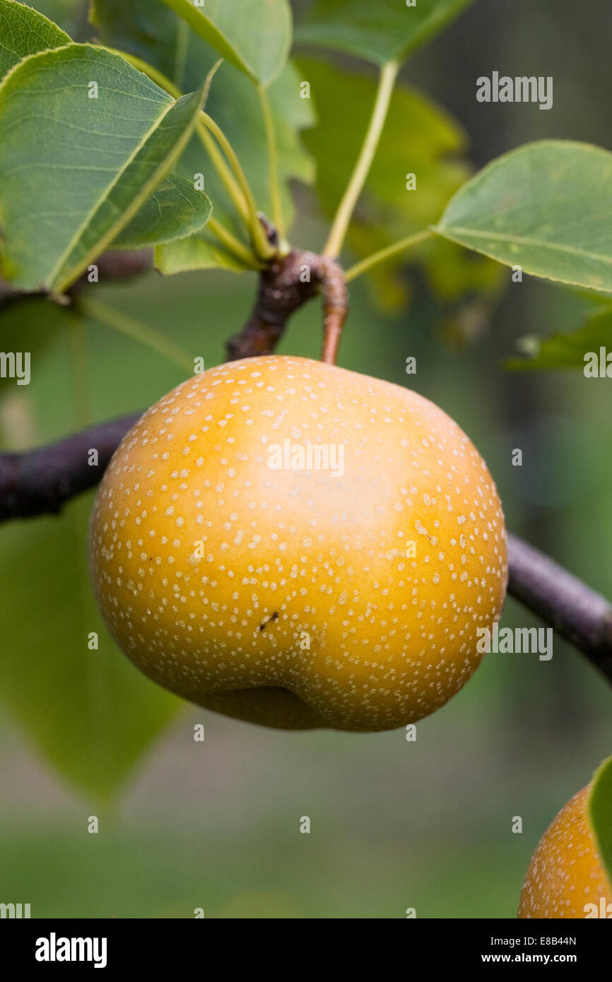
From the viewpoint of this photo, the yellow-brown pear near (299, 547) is 259 mm away.
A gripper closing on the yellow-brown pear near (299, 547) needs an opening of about 78 mm.
